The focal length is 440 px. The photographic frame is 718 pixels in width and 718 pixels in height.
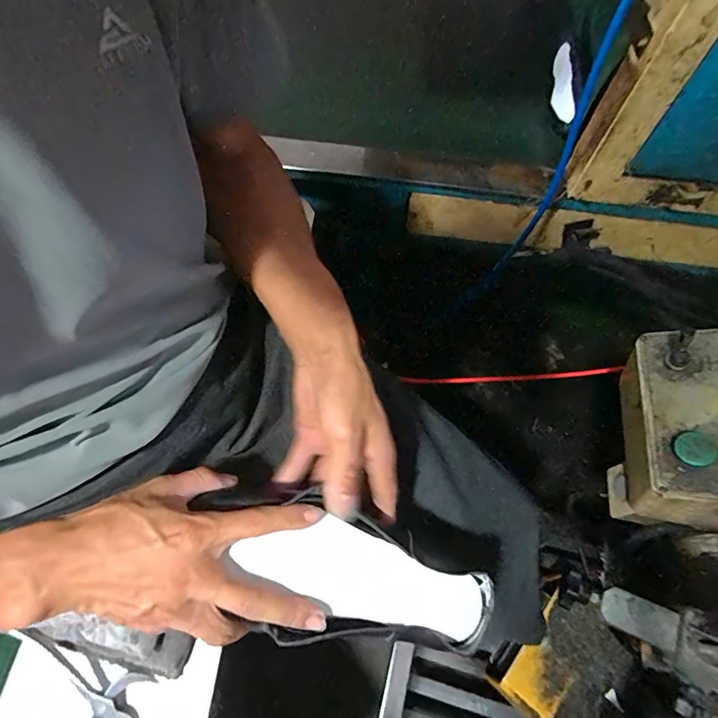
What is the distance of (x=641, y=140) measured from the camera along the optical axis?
0.677m

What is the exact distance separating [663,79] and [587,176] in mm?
175

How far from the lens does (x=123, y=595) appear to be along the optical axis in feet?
0.952

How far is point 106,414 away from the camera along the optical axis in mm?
325

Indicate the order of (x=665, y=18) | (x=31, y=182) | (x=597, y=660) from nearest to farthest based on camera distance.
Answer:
1. (x=31, y=182)
2. (x=665, y=18)
3. (x=597, y=660)

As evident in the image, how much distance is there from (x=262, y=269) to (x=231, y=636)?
295 mm

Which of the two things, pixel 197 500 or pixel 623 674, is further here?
pixel 623 674

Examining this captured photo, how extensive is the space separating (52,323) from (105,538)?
0.473ft

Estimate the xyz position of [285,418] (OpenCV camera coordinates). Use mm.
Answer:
(-78, 64, 467)

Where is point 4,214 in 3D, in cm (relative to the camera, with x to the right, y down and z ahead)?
(-16.5, -6.7, 20.4)

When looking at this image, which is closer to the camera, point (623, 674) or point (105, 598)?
point (105, 598)

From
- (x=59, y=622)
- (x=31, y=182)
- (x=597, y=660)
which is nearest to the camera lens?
(x=31, y=182)

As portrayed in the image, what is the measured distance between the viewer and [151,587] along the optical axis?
29.3 cm

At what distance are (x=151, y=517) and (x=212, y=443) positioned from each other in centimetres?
12.1

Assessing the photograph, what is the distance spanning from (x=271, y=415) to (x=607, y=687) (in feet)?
2.730

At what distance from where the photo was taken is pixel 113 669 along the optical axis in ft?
1.589

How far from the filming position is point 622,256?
91.9cm

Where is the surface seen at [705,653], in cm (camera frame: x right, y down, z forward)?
(35.3, 30.1, 44.8)

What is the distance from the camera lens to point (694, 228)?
878mm

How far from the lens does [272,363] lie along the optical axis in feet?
1.540

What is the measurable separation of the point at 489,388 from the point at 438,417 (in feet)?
2.194

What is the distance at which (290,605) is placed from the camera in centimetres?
31.8

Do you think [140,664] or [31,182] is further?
[140,664]
